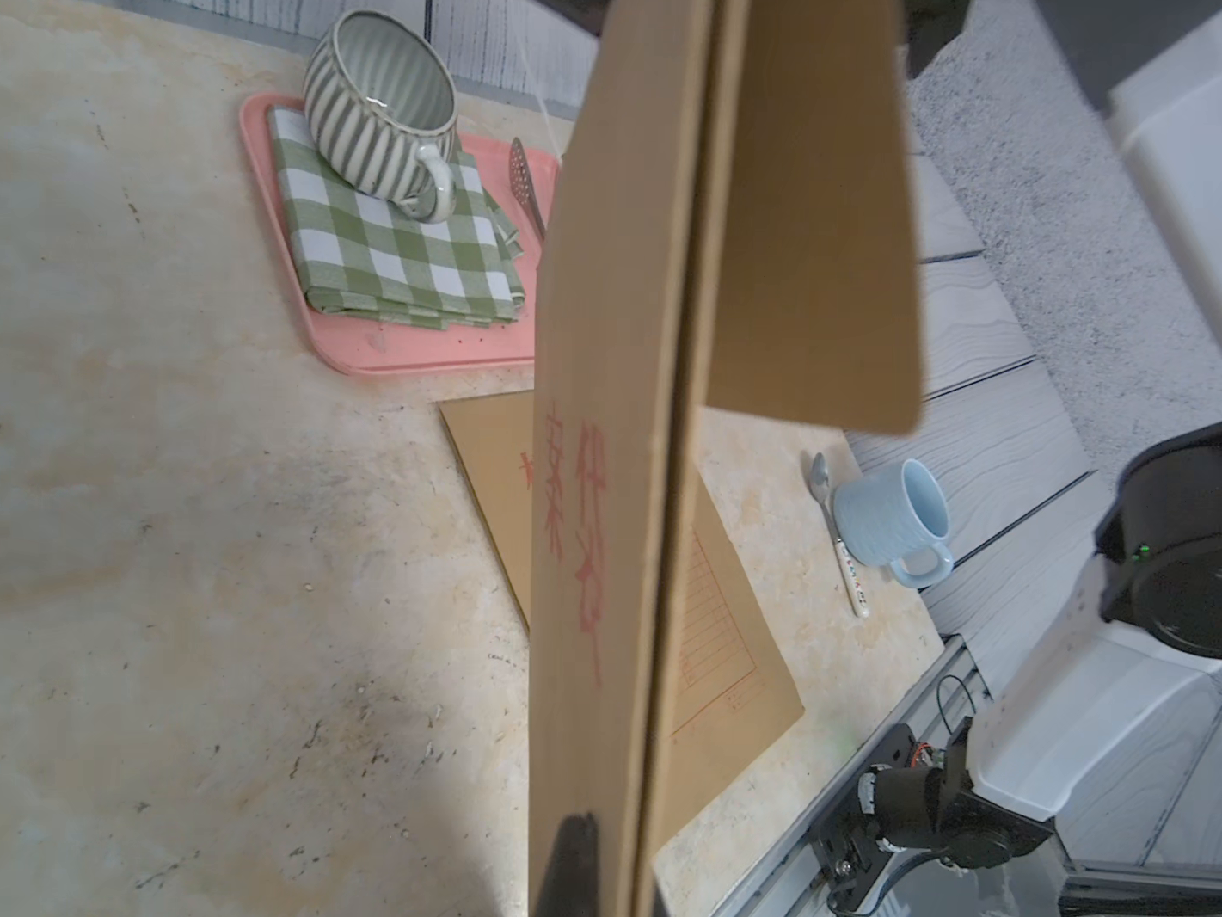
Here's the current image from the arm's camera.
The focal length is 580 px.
the striped mug at (369, 101) grip opening	4.0 inches
the blue cup grip opening	4.7 inches
